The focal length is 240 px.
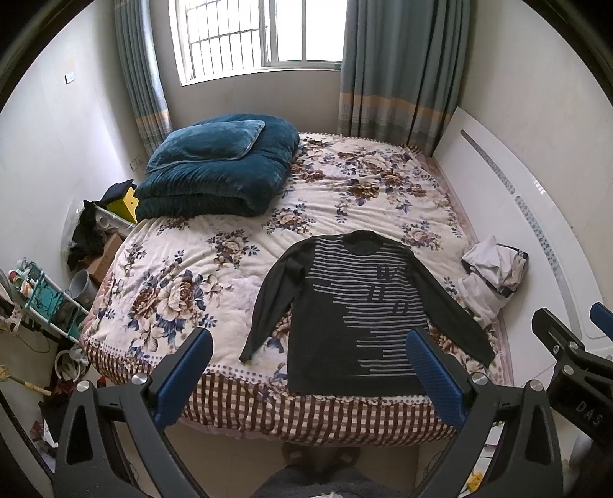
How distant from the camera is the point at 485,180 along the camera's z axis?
904 mm

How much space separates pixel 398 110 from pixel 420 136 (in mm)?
260

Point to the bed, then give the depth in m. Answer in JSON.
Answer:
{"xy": [172, 276], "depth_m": 0.803}

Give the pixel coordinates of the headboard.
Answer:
(536,214)

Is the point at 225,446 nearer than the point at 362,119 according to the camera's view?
Yes

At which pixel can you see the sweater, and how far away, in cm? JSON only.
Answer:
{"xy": [356, 306], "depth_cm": 77.5}

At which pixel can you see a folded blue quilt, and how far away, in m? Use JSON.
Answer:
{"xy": [218, 172], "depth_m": 0.874}

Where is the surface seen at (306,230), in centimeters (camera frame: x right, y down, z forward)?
(-0.5, -11.9, 95.7)

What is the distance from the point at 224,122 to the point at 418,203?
1.16 m

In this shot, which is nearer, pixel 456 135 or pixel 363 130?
pixel 456 135

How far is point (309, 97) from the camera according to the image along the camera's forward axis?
1403 mm

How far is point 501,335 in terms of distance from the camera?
668 mm

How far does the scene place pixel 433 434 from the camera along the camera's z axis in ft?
1.72

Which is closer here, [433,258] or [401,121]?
[433,258]

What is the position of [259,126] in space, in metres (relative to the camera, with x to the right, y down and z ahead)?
(-0.253, -0.695, 1.069)

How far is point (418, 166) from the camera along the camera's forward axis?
1.24 metres

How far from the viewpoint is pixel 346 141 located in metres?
1.38

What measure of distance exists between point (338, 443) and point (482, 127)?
1.63 meters

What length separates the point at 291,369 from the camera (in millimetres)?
638

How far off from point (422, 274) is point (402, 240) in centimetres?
17.2

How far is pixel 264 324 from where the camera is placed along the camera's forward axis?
2.339ft
